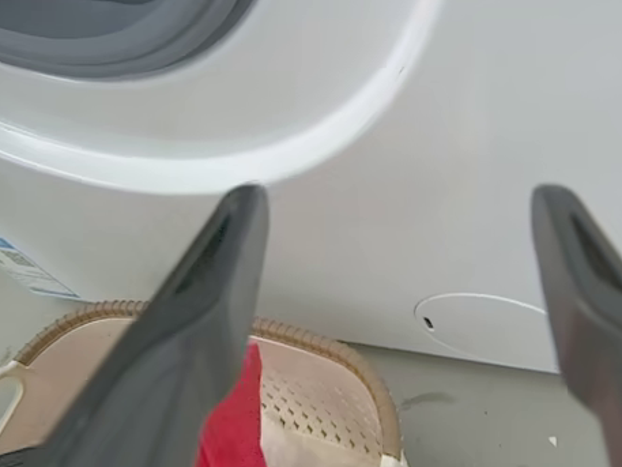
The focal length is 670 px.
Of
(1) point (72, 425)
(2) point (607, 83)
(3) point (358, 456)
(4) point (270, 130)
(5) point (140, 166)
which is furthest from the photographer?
(3) point (358, 456)

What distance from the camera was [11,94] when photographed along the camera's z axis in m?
0.442

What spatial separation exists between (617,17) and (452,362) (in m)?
0.378

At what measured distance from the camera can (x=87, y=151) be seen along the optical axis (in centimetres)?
46.1

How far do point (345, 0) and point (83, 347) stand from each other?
36.2 centimetres

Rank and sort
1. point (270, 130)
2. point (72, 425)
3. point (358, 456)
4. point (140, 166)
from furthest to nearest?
1. point (358, 456)
2. point (140, 166)
3. point (270, 130)
4. point (72, 425)

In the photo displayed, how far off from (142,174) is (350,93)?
0.179 meters

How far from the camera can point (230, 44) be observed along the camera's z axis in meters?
0.331

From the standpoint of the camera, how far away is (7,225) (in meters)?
0.588

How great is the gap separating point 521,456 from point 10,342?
0.539m

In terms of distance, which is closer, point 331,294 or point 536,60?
point 536,60

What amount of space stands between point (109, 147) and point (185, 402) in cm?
39.6

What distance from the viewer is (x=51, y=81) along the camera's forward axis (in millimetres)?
414

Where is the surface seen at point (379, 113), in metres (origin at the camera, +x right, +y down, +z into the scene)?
(0.030, -0.055, 0.299)

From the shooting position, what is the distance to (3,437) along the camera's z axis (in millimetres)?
503

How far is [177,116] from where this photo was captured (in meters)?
0.396

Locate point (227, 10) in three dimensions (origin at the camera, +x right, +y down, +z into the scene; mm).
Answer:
(-39, -104, 305)

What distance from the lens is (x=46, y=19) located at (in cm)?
39.8

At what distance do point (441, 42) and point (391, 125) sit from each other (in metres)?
0.058

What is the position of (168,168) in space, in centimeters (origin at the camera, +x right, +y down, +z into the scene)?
(-9.1, -4.3, 43.5)

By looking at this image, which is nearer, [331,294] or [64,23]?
[64,23]

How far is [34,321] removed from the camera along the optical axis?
2.486ft

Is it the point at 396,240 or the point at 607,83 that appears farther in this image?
the point at 396,240
